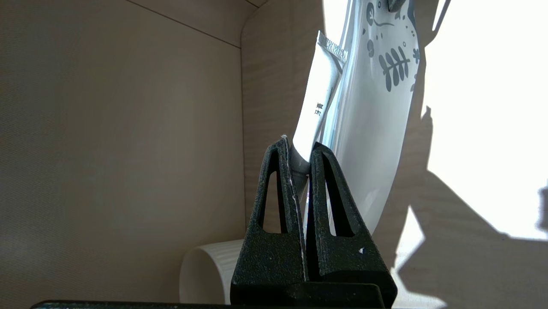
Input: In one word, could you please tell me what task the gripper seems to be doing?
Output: Grasping
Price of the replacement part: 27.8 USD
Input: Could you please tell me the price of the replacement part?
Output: The replacement part costs 27.8 USD.
Input: camera to the spot at (463,205) distance pls
Output: 21.0 cm.
Input: Report the depth value at the spot at (519,105).
Output: 19.5 cm.
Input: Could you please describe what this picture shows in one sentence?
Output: A black two-fingered gripper is at a white tube with dark printing, beside a white container with a grey-blue leaf pattern and a white ribbed cylindrical object, on a wood-look surface partly lit by bright light.
Input: How far into the scene is the white ribbed cup at (205,270), counting from the camera?
Output: 29.4 cm.
Input: Which is closer to the camera if you compare the spot at (474,281) and the spot at (134,103)?
Output: The spot at (474,281).
